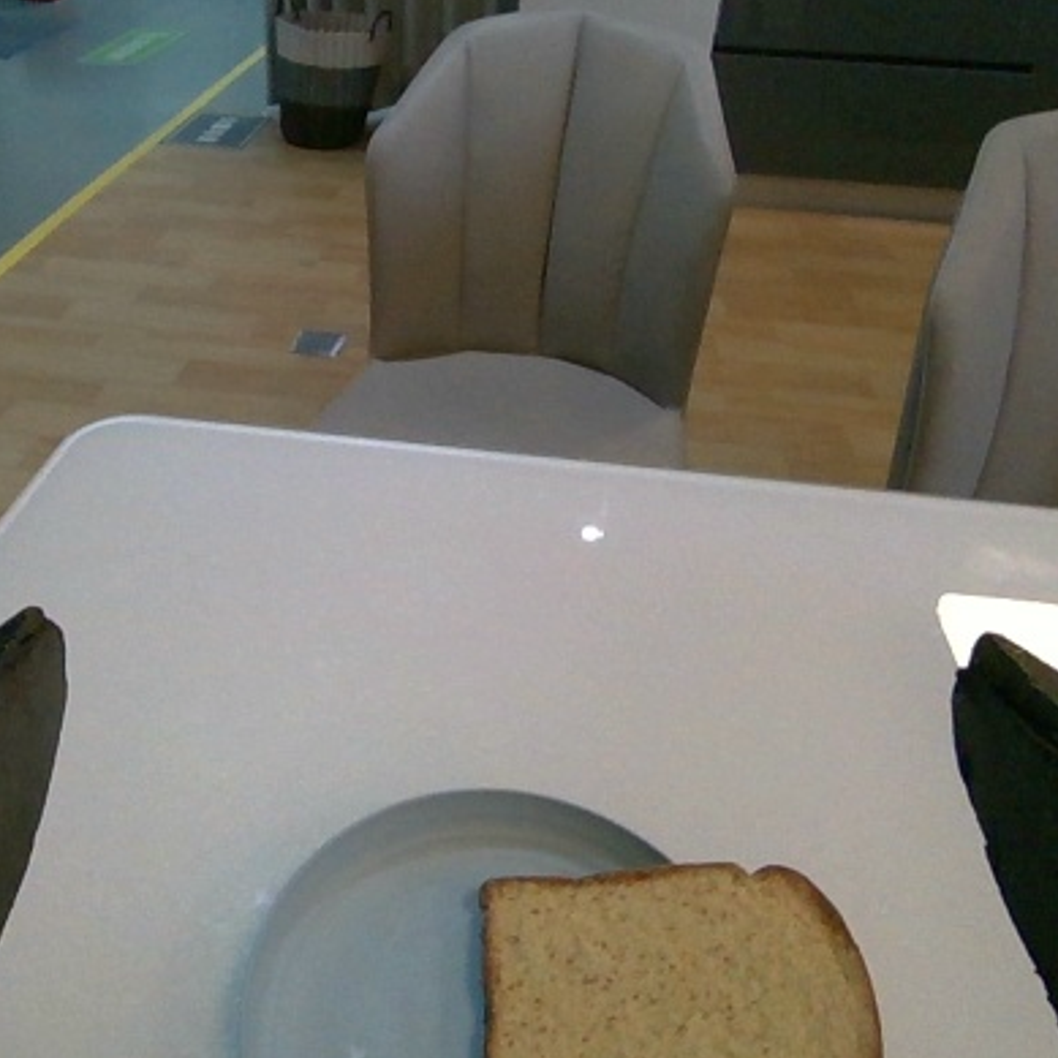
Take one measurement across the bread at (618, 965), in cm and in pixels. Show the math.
Physical span ≈ 13.6 cm
Edges: (485, 965), (863, 965)
Span in pixels = 863 - 485 = 378 px
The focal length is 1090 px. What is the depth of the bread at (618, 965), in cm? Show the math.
Distance from the camera = focal length · physical span / span in pixels = 1090 · 13.6 / 378 = 39.2 cm
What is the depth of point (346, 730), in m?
0.558
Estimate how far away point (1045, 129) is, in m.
1.020
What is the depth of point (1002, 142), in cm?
103.1
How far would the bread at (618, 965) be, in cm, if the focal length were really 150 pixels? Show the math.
Distance from the camera = focal length · physical span / span in pixels = 150 · 13.6 / 378 = 5.4 cm
